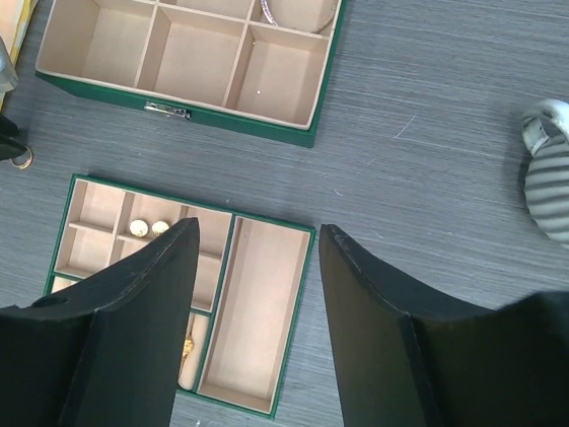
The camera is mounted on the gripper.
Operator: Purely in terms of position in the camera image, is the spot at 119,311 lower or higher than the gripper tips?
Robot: Lower
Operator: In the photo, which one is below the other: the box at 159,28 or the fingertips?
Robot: The fingertips
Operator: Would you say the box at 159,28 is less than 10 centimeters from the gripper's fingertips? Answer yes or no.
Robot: No
